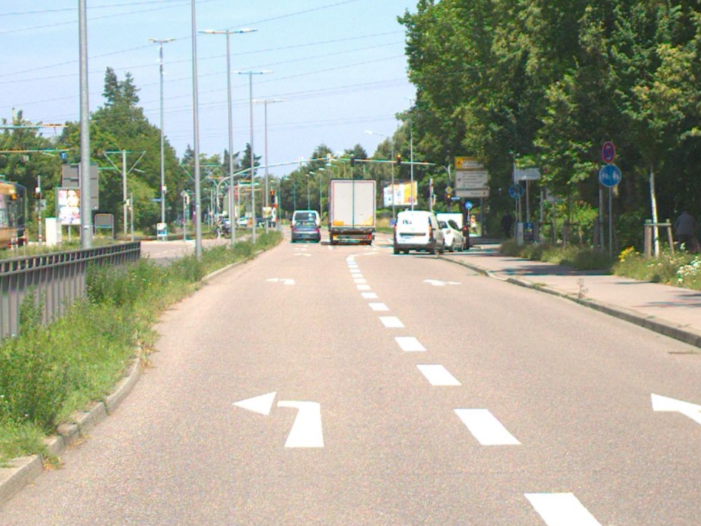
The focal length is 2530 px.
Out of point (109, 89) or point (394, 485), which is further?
point (109, 89)

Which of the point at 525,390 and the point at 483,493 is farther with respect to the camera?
the point at 525,390

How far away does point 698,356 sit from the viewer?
90.3ft

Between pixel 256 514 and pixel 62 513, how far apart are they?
3.22 feet

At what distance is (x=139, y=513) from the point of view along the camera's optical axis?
12678 mm

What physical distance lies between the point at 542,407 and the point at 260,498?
6994 millimetres

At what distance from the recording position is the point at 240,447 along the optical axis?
16331mm

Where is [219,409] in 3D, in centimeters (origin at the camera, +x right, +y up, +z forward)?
(-101, -112, 1964)

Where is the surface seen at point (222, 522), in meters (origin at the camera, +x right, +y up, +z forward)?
(-0.63, -1.26, 12.34)

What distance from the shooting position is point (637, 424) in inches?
715

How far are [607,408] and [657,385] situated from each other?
2.63 m

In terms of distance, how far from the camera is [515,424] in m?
18.2

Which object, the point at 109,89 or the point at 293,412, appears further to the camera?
the point at 109,89

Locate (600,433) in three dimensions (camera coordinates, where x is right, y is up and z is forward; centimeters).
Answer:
(174, -117, 1761)

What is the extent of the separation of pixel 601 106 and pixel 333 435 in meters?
53.7

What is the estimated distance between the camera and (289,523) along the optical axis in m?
12.3

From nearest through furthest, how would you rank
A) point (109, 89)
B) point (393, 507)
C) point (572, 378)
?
point (393, 507) → point (572, 378) → point (109, 89)

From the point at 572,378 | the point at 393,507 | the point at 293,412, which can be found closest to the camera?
the point at 393,507

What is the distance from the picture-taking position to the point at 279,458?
51.1 ft

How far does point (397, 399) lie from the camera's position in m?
20.5

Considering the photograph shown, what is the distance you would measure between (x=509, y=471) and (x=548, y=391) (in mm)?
6819

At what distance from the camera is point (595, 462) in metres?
15.3

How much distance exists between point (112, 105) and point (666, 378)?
1964 centimetres
